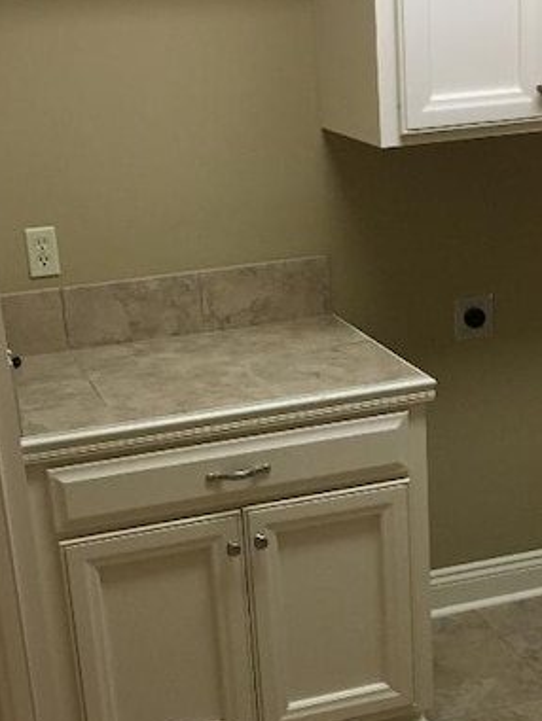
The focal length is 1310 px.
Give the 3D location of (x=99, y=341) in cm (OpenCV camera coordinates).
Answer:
(-40, -4, 312)

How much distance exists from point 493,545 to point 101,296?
130 cm

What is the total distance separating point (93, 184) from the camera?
304cm

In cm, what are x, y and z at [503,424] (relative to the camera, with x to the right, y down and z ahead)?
(63, 17, 350)

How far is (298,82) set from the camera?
10.3 ft

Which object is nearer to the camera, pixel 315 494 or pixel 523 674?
pixel 315 494

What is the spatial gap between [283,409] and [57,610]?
61cm

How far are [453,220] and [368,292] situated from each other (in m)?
0.28

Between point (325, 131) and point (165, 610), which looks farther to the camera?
point (325, 131)

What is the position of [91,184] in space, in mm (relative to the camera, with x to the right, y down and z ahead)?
(-403, -396, 3038)

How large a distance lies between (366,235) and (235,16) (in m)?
0.60

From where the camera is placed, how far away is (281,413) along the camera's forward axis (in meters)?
2.67

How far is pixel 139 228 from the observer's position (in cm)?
309

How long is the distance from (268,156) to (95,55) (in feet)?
1.50

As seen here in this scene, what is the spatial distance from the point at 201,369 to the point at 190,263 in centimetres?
35

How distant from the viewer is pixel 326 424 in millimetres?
2707

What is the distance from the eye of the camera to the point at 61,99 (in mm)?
2977

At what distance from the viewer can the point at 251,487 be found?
2.68 meters

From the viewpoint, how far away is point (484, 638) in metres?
3.42

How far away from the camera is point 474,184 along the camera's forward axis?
3.30 m
